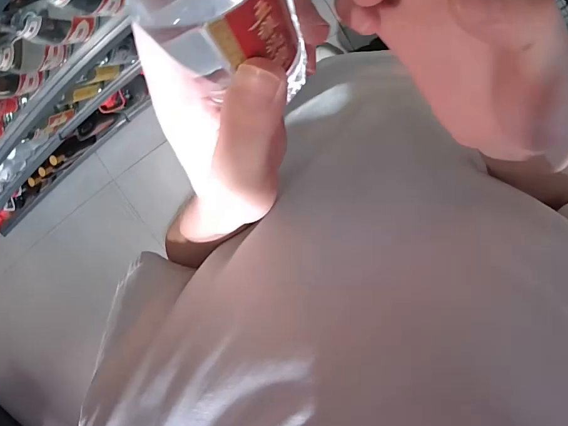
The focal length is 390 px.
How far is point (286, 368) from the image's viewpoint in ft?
0.637

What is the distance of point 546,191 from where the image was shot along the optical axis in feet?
0.852

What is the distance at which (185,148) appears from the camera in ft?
0.591

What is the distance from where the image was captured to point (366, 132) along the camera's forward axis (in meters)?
0.343

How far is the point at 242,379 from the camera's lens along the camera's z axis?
20.1 centimetres

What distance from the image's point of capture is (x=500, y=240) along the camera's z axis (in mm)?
216

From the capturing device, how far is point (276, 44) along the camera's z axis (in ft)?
0.425

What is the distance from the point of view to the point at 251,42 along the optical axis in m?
0.118
